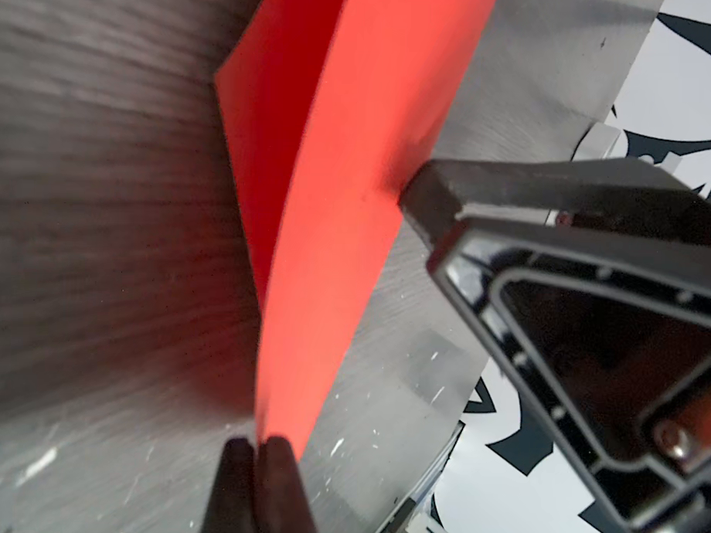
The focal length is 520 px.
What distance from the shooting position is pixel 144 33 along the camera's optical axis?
0.210ft

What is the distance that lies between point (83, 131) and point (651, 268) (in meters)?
0.113

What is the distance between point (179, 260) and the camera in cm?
9.7

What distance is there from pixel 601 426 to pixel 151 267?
0.109m

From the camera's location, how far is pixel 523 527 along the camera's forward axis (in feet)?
2.699

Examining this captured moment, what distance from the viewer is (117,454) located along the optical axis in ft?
0.364

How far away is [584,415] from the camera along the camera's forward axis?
0.450 feet

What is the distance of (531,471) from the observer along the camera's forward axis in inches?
31.95

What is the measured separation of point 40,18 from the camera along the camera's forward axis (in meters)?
0.051

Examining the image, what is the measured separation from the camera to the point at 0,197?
5.8 cm

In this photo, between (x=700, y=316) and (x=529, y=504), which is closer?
(x=700, y=316)

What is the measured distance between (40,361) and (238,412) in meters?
0.082

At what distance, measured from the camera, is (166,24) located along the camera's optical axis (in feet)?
0.218

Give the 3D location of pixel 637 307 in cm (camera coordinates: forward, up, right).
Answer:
(14.0, -0.7, 6.3)

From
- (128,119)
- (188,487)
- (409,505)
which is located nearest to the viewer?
(128,119)

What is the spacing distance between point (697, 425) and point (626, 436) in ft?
0.045

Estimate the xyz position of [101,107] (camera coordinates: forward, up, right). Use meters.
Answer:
(0.065, 0.020, -0.035)

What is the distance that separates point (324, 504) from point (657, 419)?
204 millimetres

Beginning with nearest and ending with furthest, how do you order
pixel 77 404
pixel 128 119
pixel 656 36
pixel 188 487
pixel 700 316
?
pixel 128 119
pixel 77 404
pixel 700 316
pixel 188 487
pixel 656 36

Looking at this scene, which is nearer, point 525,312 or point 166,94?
point 166,94

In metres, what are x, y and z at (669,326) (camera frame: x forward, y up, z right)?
(0.137, -0.011, 0.068)

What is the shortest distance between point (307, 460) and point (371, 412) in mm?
69

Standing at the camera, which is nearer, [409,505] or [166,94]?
[166,94]
